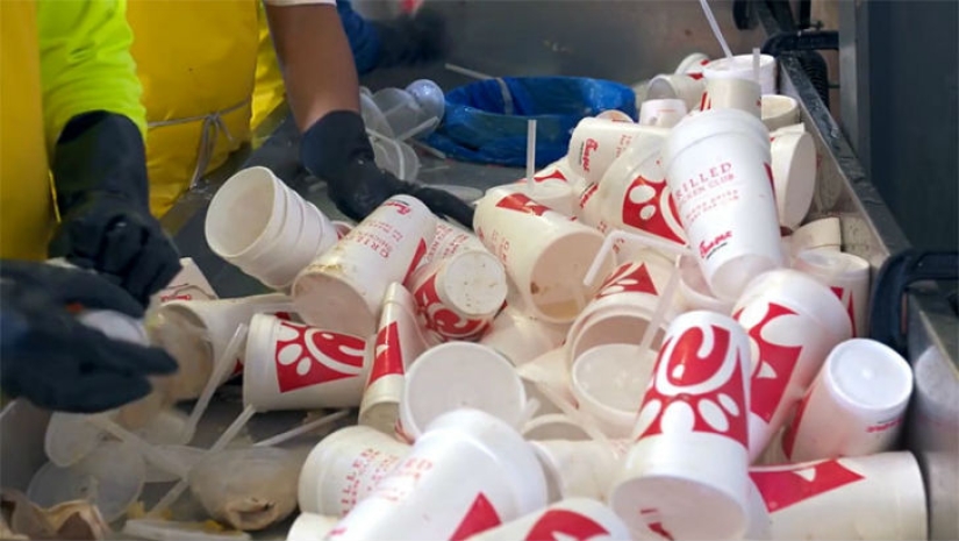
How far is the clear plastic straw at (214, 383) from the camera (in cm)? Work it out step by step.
Endpoints: (245, 324), (185, 444)
Actual size ≈ 14.9 cm
Size in the image = √((245 - 185)² + (444 - 324)²) = 134 px
Focal length ≈ 1110 px
Depth = focal length · actual size / size in the image = 1110 · 14.9 / 134 = 123.4 cm
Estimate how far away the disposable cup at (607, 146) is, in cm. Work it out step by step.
Endpoints: (585, 184), (665, 129)
Actual size ≈ 12.5 cm
Size in the image = √((665 - 585)² + (184 - 129)²) = 97 px
Depth = focal length · actual size / size in the image = 1110 · 12.5 / 97 = 143.0 cm
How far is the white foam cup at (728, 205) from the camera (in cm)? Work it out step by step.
Endpoints: (710, 109), (732, 302)
Actual size ≈ 19.1 cm
Size in the image = √((732 - 710)² + (302 - 109)²) = 194 px
Depth = focal length · actual size / size in the image = 1110 · 19.1 / 194 = 109.3 cm
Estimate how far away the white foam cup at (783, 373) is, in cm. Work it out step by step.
Endpoints: (851, 326), (750, 459)
Actual size ≈ 14.9 cm
Size in the image = √((851 - 750)² + (459 - 326)²) = 167 px
Depth = focal length · actual size / size in the image = 1110 · 14.9 / 167 = 99.0 cm
